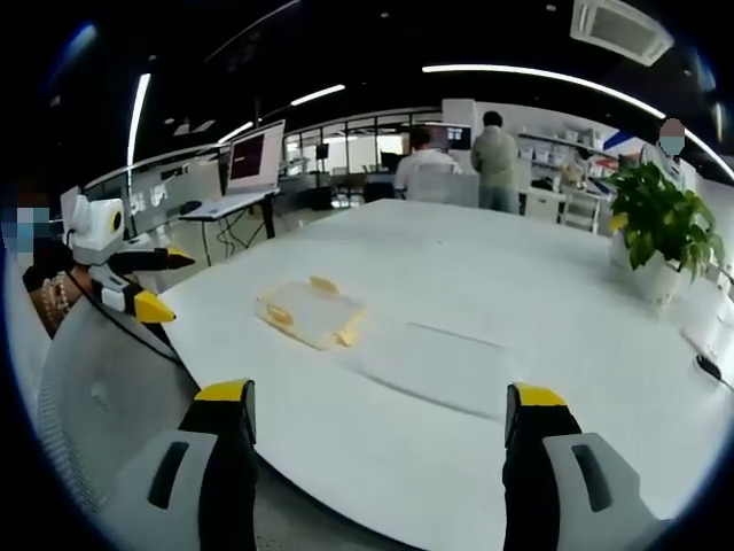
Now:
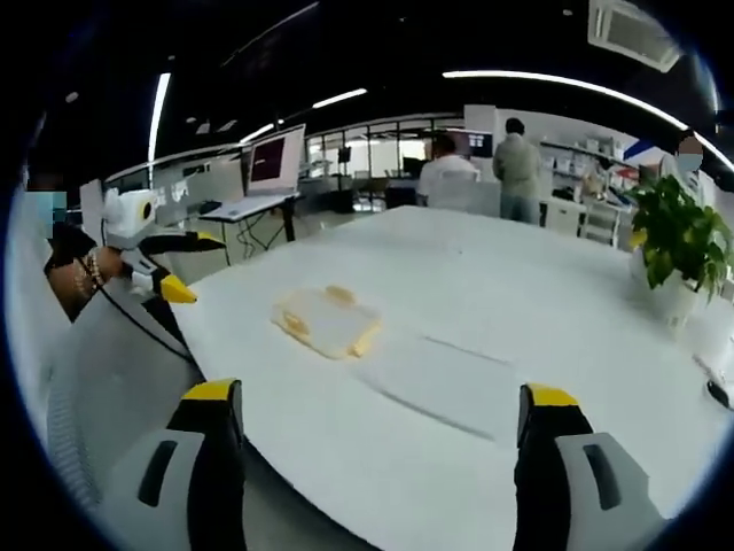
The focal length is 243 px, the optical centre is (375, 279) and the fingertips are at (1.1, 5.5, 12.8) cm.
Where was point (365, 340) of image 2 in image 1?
[352, 330]
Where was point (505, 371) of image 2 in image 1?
[495, 352]
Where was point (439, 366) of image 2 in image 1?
[428, 351]
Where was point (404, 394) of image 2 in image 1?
[395, 379]
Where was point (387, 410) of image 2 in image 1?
[378, 396]
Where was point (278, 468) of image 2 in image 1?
[276, 466]
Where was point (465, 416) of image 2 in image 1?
[458, 397]
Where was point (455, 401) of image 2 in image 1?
[447, 383]
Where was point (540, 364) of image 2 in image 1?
[528, 345]
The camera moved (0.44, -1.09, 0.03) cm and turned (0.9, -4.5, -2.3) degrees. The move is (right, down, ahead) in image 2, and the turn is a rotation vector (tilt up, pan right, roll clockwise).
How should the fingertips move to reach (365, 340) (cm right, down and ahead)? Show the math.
Same point in image 1: (352, 330)
Lens distortion: small
Without the rotation = (352, 330) rotated by (-0.9, 4.5, 2.3) degrees = (369, 333)
Parallax in y = 333 - 340 = -7 px, too small to triangulate
Depth ≈ 32.3 cm
Right of the camera ≈ -1.2 cm
Down from the camera ≈ 8.3 cm
From the fingertips = (right, down, depth) - fingertips = (-1.2, 8.3, 32.3) - (1.1, 5.5, 12.8) = (-2.3, 2.8, 19.5) cm
Is that point where the fingertips would close? no
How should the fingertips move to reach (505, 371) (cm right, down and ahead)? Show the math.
Same point in image 1: (495, 352)
Lens distortion: too large to triangulate
Depth ≈ 25.3 cm
Right of the camera ≈ 16.0 cm
Down from the camera ≈ 11.3 cm
From the fingertips = (right, down, depth) - fingertips = (16.0, 11.3, 25.3) - (1.1, 5.5, 12.8) = (14.9, 5.8, 12.5) cm
Is that point where the fingertips would close? no
